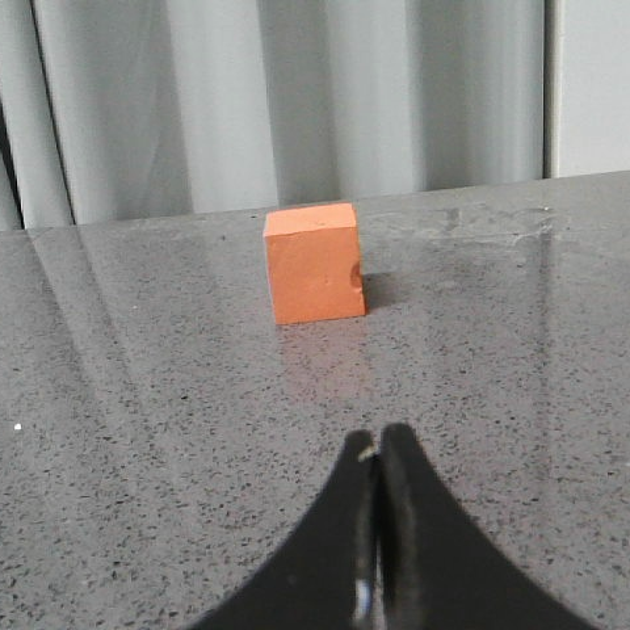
Looking down the gripper's axis, the fingertips are behind the orange cube at <313, 264> by 11.0 in.
Aligning the TCP with the orange cube at <313, 264> requires a shift to the left.
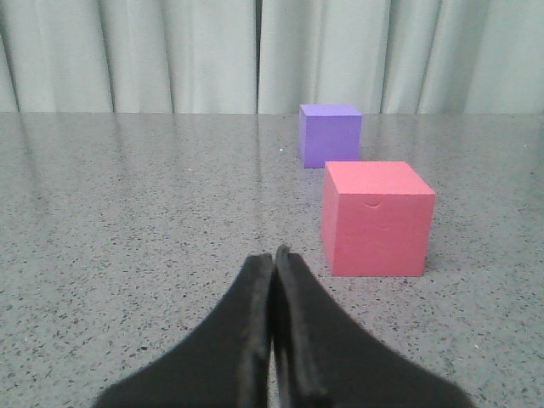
Looking down the gripper's axis, the fingertips are behind the pink-red cube at <376, 218> by 5.5 in.
Aligning the TCP with the pink-red cube at <376, 218> requires a shift to the right.
